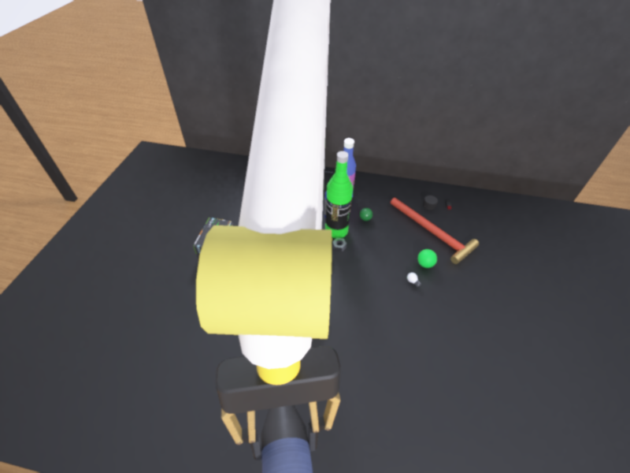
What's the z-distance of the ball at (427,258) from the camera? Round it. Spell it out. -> One hundred eight centimetres
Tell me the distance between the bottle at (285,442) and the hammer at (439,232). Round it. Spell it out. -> Ninety centimetres
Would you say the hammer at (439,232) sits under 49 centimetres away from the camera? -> No
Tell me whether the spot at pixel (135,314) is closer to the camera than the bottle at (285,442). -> No
